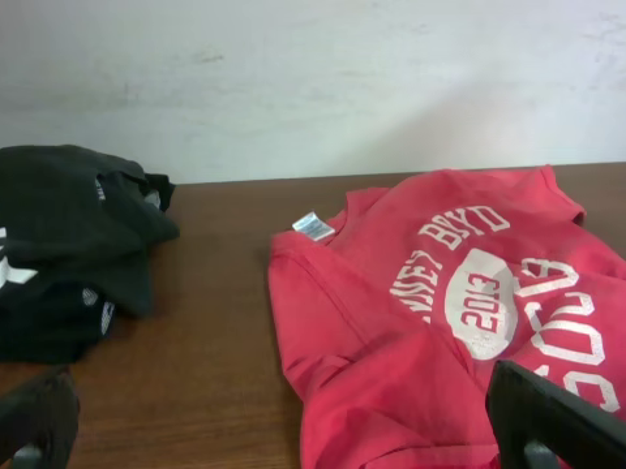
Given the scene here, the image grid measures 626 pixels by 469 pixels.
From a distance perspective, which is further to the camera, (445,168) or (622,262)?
(445,168)

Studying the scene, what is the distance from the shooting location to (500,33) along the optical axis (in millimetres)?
569

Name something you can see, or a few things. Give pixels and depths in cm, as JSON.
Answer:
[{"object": "shirt", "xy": [480, 313], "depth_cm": 36.9}]

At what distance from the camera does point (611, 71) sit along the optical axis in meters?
0.62

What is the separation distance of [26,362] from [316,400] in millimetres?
224

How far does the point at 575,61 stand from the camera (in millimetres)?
604

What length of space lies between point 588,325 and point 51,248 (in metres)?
0.42

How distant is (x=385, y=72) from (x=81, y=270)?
448 millimetres

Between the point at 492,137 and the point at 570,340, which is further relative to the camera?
the point at 492,137

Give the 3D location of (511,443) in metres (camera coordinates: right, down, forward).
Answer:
(0.041, 0.043, 0.089)

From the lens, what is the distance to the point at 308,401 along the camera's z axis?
27.9 cm

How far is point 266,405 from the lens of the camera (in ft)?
0.94

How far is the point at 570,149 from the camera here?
2.204 feet

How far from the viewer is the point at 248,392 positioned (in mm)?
296

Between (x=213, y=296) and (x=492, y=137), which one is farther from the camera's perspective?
(x=492, y=137)

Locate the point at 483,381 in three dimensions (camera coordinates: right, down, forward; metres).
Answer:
(0.120, 0.104, 0.307)

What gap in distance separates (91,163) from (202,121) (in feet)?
0.65

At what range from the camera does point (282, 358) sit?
0.32 metres
